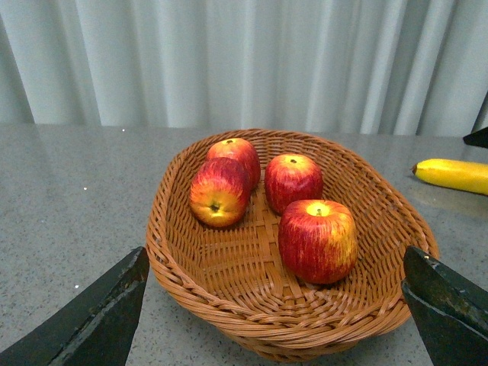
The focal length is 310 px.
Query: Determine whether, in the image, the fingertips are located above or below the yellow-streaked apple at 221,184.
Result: In the image, the fingertips are below the yellow-streaked apple at 221,184.
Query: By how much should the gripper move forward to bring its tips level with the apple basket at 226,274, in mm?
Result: 123 millimetres.
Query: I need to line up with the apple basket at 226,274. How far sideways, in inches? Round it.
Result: 1 inch to the left.
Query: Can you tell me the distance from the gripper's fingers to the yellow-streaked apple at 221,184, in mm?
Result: 208 millimetres.
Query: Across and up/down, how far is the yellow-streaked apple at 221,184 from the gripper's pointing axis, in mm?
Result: Move 31 millimetres to the left and 81 millimetres down.
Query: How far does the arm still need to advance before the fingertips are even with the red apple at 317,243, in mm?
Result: 106 millimetres.
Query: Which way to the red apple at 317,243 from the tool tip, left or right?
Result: Right.
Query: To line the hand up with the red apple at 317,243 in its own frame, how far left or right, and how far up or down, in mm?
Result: The alignment correction needed for the red apple at 317,243 in the gripper frame is 49 millimetres to the right and 87 millimetres down.
